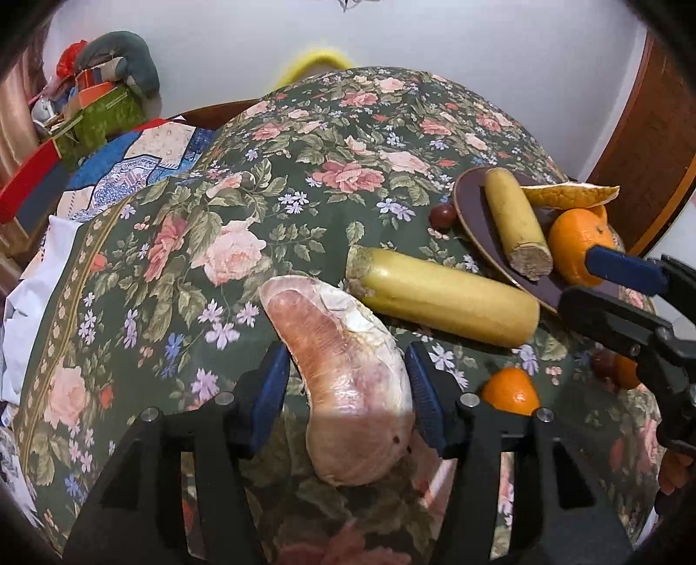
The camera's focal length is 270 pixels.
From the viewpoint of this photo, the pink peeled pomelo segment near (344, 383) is 98 mm away.
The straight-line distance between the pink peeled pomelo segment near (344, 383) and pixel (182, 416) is 61 mm.
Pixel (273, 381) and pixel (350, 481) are 49 mm apart.
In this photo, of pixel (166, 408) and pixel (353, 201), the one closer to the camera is pixel (166, 408).
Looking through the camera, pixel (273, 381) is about 89 mm away.
